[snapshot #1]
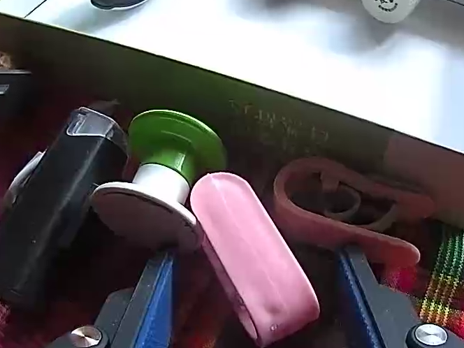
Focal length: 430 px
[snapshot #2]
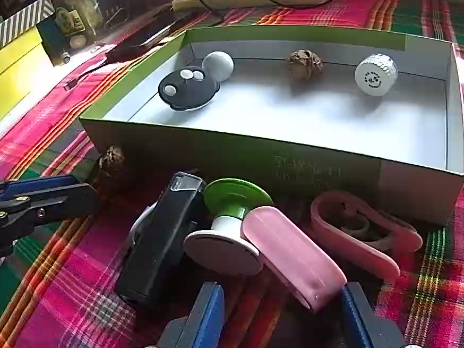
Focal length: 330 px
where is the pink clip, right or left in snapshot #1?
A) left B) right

B) right

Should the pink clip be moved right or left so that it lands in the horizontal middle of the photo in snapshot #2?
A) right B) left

B) left

